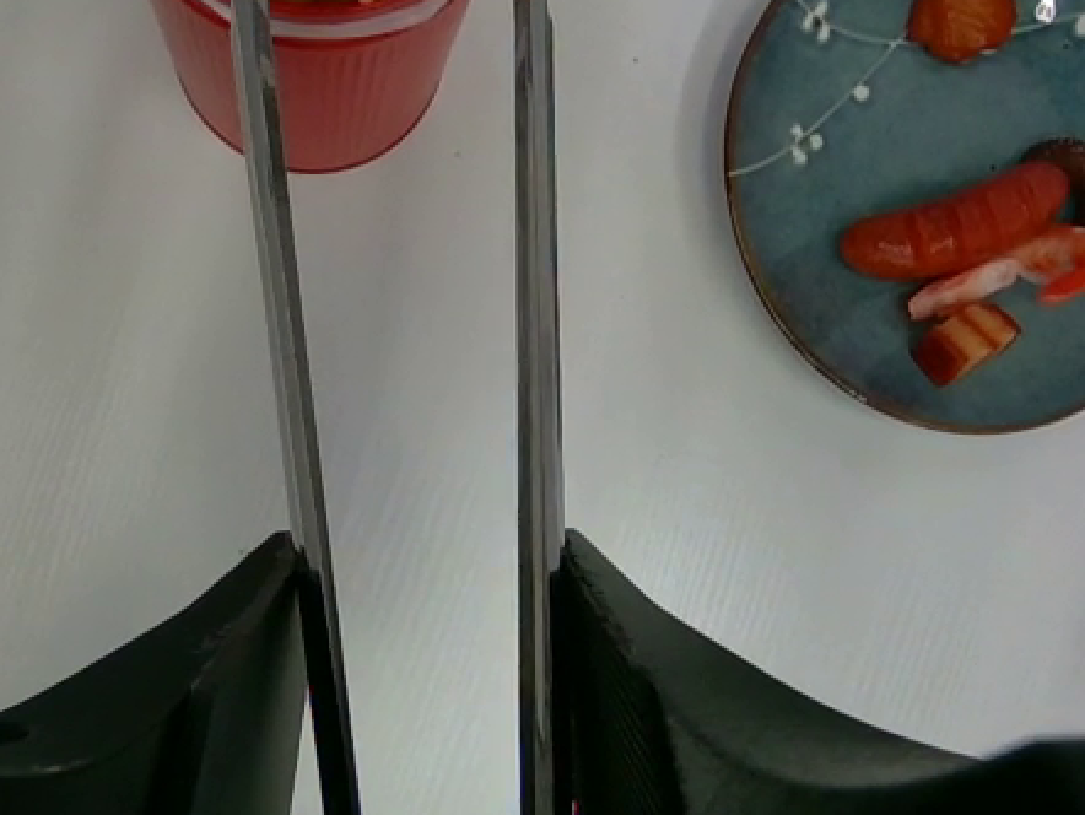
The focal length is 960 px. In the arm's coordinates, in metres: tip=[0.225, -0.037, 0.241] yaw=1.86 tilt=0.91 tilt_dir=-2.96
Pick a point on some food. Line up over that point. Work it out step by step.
Food: pixel (978, 332)
Where the gripper would land: (353, 496)
Error right in the image ≈ 0.241 m
Error up in the image ≈ 0.063 m
Image right, in the arm's axes = (cos(yaw), sin(yaw)) = (cos(1.86), sin(1.86)) = (-0.285, 0.958)
Image up, in the arm's axes = (-sin(yaw), cos(yaw)) = (-0.958, -0.285)
Move = error right * image right + error up * image up = 0.241 * (-0.285, 0.958) + 0.063 * (-0.958, -0.285) = (-0.129, 0.213) m
Goal = tip + move = (0.225, -0.037) + (-0.129, 0.213) = (0.096, 0.176) m
Length of the move = sqrt((-0.129)^2 + 0.213^2) = 0.249 m
Lined up before the move (within 0.02 m)? 0.249 >= 0.02, so no
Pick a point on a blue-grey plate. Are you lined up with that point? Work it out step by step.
Blue-grey plate: pixel (853, 123)
Where the gripper would land: (353, 496)
Error right in the image ≈ 0.202 m
Error up in the image ≈ 0.151 m
Image right, in the arm's axes = (cos(yaw), sin(yaw)) = (cos(1.86), sin(1.86)) = (-0.285, 0.958)
Image up, in the arm's axes = (-sin(yaw), cos(yaw)) = (-0.958, -0.285)
Move = error right * image right + error up * image up = 0.202 * (-0.285, 0.958) + 0.151 * (-0.958, -0.285) = (-0.202, 0.150) m
Goal = tip + move = (0.225, -0.037) + (-0.202, 0.150) = (0.023, 0.113) m
Length of the move = sqrt((-0.202)^2 + 0.150^2) = 0.252 m
Lined up (within 0.02 m)? 0.252 >= 0.02, so no
